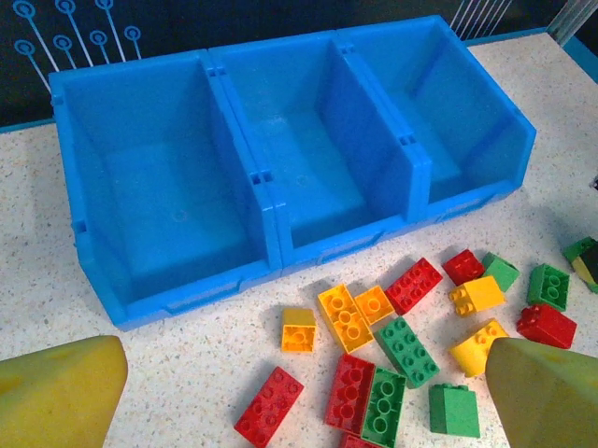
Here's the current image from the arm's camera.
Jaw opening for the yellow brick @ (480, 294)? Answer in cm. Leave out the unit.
3.0

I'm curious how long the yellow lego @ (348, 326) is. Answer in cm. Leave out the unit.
6.3

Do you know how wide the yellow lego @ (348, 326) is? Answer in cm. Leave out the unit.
3.5

